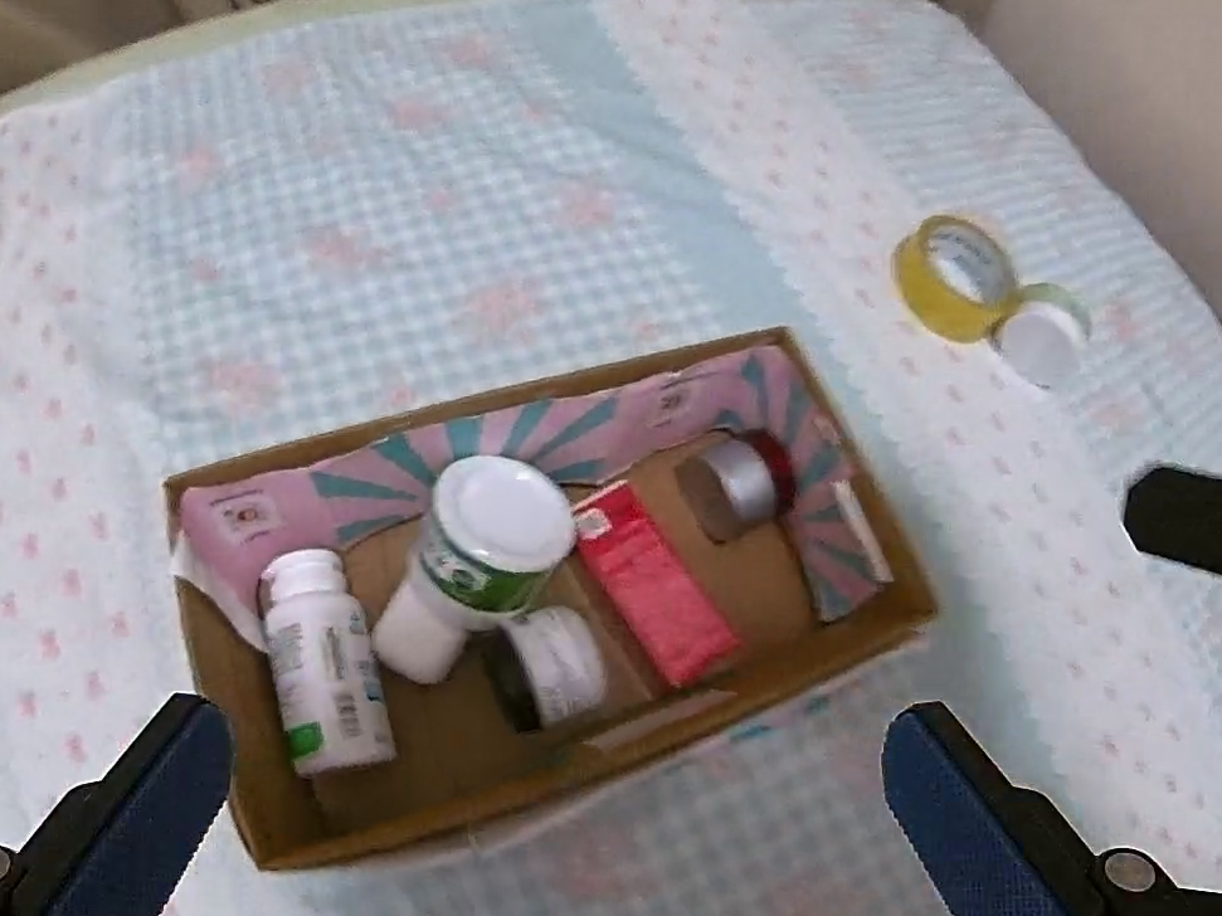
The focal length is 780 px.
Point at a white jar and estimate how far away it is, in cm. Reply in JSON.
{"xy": [319, 637], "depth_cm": 32.9}
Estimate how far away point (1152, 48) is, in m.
0.59
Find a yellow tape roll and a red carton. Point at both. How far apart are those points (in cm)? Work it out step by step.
Yellow tape roll: pixel (962, 284), depth ~ 53.0 cm
Red carton: pixel (619, 540), depth ~ 37.3 cm
Offset in the image plane ~ 33.5 cm
Depth offset = 53.0 - 37.3 = 15.7 cm
Straight-line distance = sqrt(offset in the image plane**2 + depth offset**2) = sqrt(33.5**2 + 15.7**2) = 37.0 cm
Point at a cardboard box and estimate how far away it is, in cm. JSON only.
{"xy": [466, 768], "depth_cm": 35.3}
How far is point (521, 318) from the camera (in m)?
0.46
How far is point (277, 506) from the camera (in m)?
0.33
